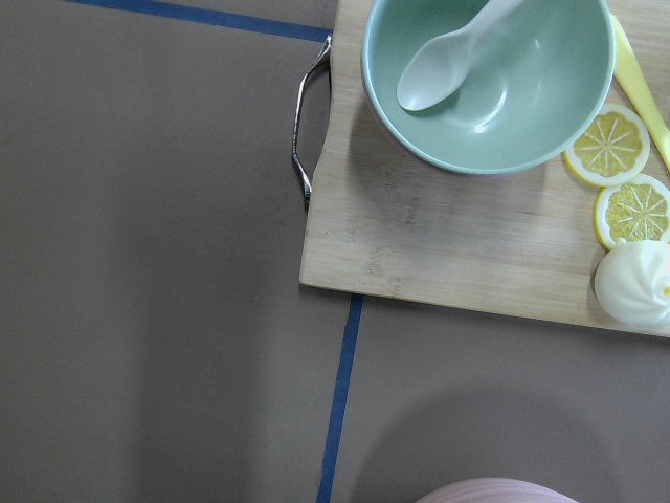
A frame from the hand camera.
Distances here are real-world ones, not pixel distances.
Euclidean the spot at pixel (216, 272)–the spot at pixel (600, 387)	0.29 m.
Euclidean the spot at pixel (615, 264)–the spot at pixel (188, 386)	0.31 m.
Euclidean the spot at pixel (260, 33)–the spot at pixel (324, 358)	0.24 m.
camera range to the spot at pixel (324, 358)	0.35 m.
